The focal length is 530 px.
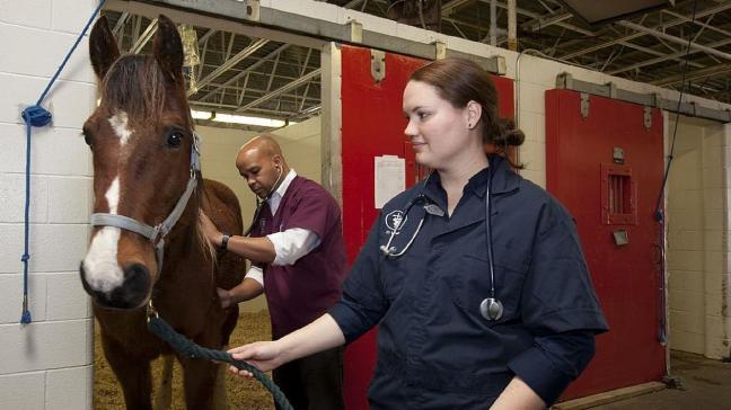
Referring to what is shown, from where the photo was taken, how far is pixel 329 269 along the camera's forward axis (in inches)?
79.0

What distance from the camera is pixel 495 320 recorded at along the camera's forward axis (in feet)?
3.26

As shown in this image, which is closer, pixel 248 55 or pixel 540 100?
pixel 540 100

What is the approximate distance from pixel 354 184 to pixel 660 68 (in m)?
6.61

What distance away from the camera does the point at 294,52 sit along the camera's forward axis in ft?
21.1

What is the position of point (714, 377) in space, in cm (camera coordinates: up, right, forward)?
(-125, 252, 381)

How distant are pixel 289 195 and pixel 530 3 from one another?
13.2 ft

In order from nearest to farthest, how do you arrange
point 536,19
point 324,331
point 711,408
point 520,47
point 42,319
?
1. point 324,331
2. point 42,319
3. point 711,408
4. point 536,19
5. point 520,47

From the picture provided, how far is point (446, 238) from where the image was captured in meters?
1.07

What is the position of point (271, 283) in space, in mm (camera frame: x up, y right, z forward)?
(-301, -361, 2018)

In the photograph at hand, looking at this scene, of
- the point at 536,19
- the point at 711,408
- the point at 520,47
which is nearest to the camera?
the point at 711,408

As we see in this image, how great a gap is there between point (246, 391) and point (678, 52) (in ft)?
19.5

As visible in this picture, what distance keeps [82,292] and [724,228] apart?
178 inches

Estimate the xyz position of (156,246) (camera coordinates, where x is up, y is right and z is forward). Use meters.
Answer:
(-0.10, -0.50, 1.25)

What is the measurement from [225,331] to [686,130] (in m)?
4.08

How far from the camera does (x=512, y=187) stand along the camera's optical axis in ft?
3.46

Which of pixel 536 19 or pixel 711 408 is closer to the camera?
pixel 711 408

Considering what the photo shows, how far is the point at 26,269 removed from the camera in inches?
68.3

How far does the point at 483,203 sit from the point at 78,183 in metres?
1.49

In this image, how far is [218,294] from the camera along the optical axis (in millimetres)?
1951

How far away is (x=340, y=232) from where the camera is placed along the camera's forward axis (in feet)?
6.77

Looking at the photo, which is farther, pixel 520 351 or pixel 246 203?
pixel 246 203

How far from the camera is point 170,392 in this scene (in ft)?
9.40
